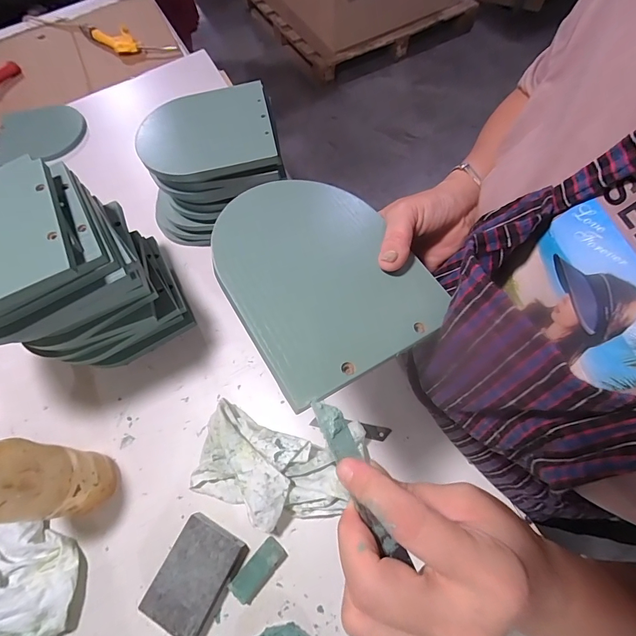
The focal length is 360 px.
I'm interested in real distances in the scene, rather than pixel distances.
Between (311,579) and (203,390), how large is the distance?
0.260 metres

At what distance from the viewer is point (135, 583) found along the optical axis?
0.404m

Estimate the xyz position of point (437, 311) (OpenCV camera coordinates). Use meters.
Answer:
(0.087, -0.005, 0.258)

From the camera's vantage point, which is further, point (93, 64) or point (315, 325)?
point (93, 64)

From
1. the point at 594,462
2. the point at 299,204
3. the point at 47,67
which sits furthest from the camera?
the point at 47,67

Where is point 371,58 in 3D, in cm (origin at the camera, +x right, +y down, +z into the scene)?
(34.2, -165.5, 227.3)

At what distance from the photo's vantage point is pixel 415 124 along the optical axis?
2.063m

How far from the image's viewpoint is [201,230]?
0.549m

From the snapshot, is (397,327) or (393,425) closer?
(397,327)

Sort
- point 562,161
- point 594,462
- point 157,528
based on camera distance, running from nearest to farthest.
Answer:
1. point 594,462
2. point 562,161
3. point 157,528

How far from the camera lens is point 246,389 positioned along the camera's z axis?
1.607ft

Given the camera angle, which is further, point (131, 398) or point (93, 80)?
point (93, 80)

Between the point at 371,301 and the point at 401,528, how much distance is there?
0.511 feet

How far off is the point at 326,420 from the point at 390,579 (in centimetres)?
8.0

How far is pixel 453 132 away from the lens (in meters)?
2.035

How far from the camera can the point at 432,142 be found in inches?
79.12

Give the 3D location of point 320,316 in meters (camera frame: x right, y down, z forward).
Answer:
(0.002, -0.001, 0.258)

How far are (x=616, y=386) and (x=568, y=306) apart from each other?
0.170 feet

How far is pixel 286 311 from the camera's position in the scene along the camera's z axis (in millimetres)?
250

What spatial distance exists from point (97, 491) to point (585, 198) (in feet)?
1.745

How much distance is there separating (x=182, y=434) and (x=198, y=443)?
0.027 metres

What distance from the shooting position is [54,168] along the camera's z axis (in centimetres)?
37.7

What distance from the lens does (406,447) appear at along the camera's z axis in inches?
17.54
